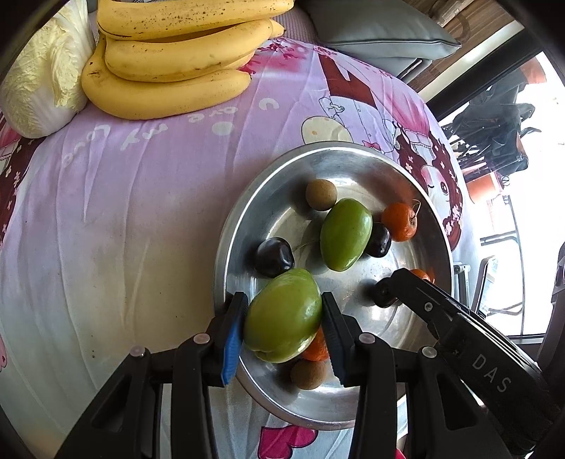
Along the camera's viewing axis, the surface at (203, 160) is 15.2 cm out.
Between the surface at (188, 198) and the surface at (390, 272), the nearer to the camera turns out to be the surface at (188, 198).
The distance from the camera to the surface at (165, 328) is 12.4 cm.
